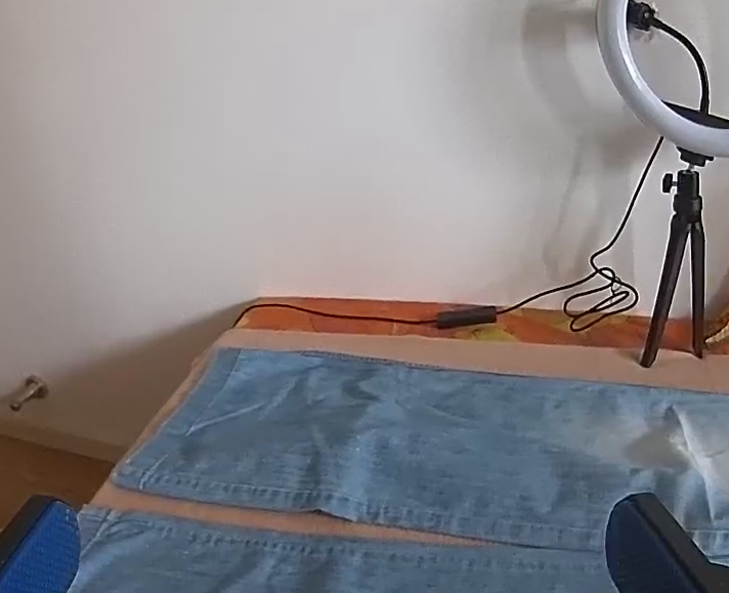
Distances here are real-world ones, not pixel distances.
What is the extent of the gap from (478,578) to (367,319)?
1.364ft

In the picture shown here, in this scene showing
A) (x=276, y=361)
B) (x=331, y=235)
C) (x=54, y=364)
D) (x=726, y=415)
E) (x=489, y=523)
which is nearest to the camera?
(x=489, y=523)

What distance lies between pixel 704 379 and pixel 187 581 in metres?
0.548

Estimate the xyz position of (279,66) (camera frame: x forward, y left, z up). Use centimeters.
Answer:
(71.1, 10.0, 27.6)

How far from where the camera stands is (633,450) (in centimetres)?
51.1

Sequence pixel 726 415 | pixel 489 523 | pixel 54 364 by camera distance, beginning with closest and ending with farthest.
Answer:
pixel 489 523 < pixel 726 415 < pixel 54 364

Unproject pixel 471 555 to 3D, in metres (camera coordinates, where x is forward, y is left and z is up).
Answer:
(0.417, -0.077, -0.184)

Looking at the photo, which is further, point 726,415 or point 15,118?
point 15,118

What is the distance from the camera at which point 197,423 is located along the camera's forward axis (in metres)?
0.570

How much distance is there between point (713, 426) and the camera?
21.03 inches

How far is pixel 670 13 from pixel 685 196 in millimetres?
208

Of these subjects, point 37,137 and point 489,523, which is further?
point 37,137

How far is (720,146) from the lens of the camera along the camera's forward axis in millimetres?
550

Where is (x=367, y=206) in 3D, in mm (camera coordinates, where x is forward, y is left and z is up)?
(766, -3, 111)

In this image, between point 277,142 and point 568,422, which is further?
point 277,142

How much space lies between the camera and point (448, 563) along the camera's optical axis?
1.345 feet

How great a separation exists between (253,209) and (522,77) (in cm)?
37.4

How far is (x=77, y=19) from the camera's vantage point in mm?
727

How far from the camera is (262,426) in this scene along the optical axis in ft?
1.839

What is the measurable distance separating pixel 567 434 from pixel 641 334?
23.3cm

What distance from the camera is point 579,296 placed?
751mm

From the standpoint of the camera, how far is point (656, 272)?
72.6cm

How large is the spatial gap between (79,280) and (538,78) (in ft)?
2.358
